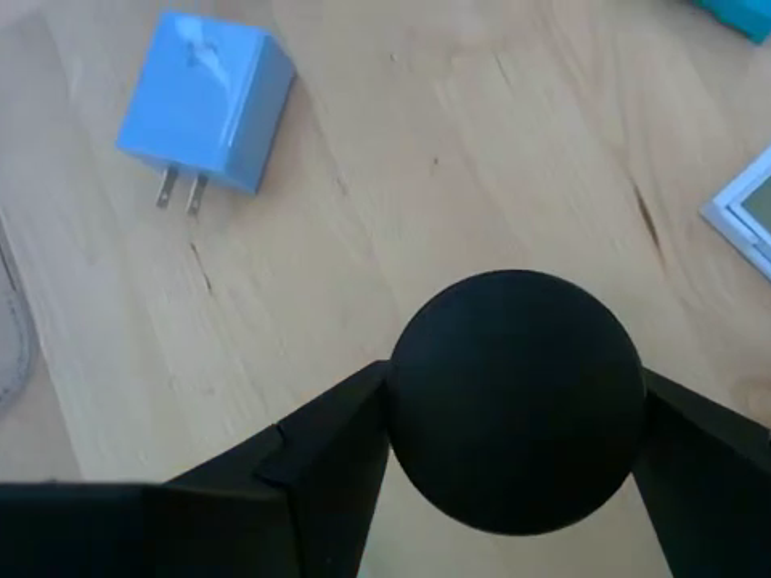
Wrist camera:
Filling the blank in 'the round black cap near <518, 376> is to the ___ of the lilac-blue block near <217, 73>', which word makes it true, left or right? right
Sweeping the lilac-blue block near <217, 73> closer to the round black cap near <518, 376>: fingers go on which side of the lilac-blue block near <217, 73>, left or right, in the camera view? left
